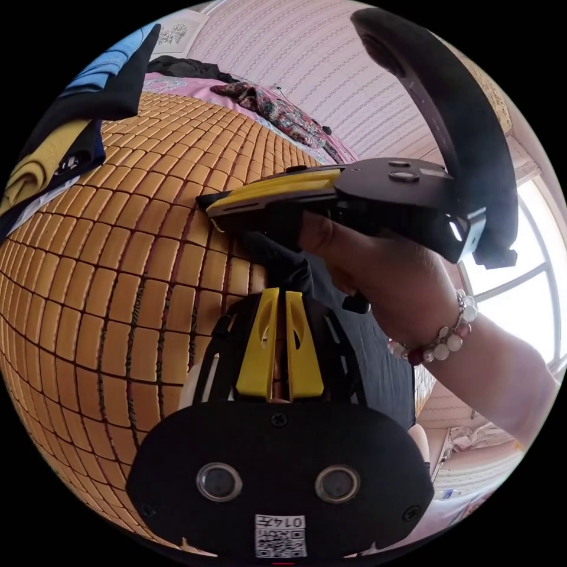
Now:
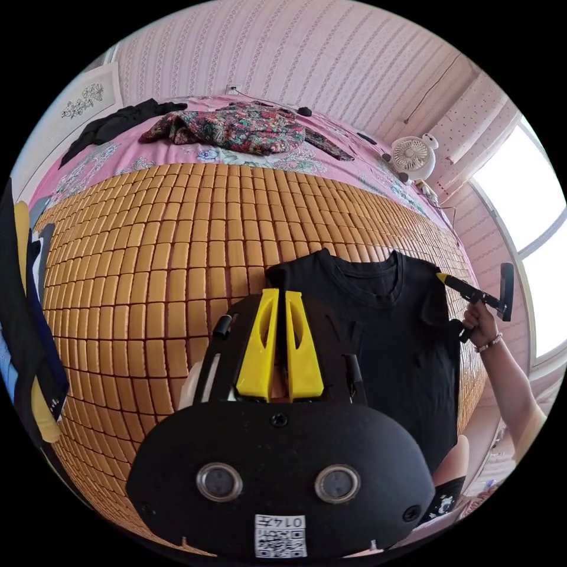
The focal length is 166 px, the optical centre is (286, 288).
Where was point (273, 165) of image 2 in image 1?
[302, 149]
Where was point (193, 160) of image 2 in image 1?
[254, 119]
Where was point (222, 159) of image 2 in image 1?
[271, 129]
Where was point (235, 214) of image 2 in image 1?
[279, 157]
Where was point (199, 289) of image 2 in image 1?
[256, 171]
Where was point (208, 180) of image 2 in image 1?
[264, 134]
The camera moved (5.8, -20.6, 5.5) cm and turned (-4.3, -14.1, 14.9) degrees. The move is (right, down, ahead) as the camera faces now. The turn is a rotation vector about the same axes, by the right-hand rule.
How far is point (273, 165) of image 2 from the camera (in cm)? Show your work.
Match in image 1: (302, 149)
Lens distortion: too large to triangulate
Depth ≈ 32.8 cm
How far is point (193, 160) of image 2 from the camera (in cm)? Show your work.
Match in image 1: (254, 119)
Lens distortion: too large to triangulate
Depth ≈ 26.0 cm
